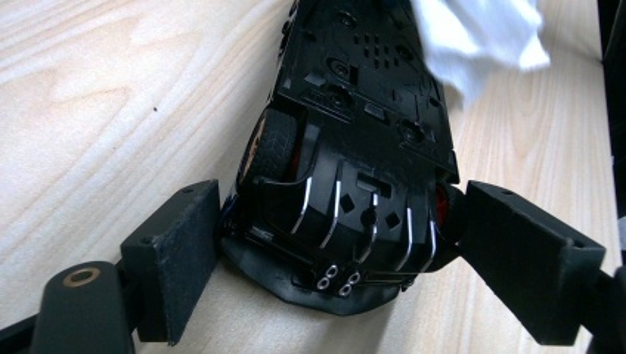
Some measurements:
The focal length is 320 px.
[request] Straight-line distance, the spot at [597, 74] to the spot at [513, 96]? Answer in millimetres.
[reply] Around 119 mm, point to point.
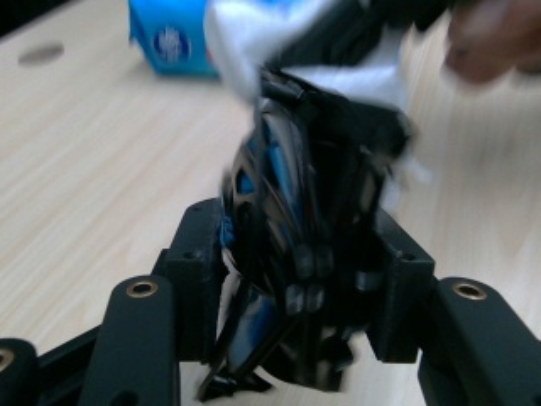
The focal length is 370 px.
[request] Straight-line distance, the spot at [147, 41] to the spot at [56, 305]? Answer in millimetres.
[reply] Around 222 mm, point to point.
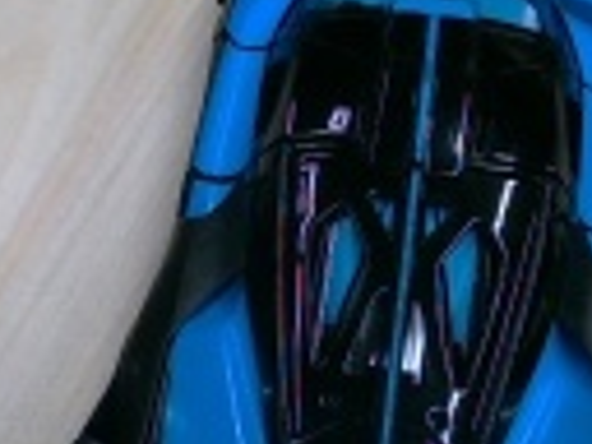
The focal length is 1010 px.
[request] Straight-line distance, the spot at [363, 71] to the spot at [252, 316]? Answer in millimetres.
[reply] Around 40 mm, point to point.
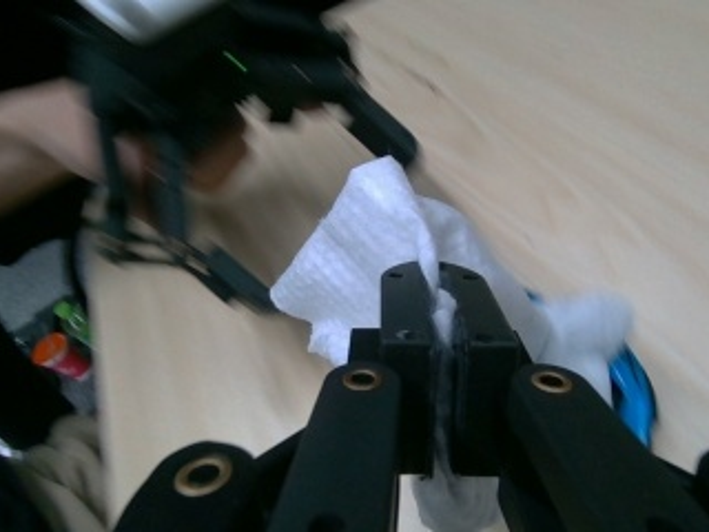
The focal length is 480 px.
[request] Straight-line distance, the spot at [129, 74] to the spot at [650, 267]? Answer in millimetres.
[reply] Around 227 mm, point to point.
